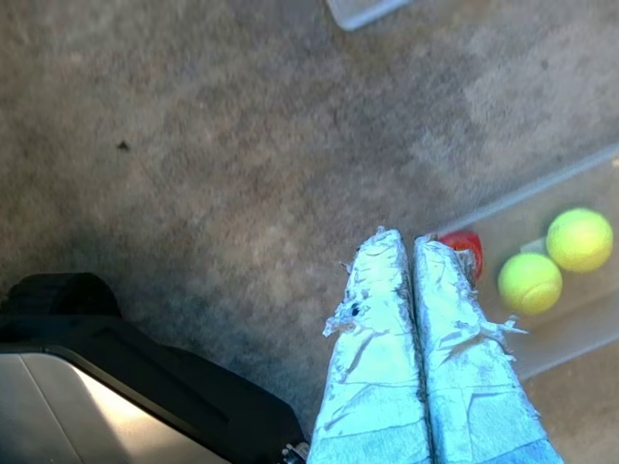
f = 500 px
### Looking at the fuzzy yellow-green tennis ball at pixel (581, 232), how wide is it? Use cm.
6.4 centimetres

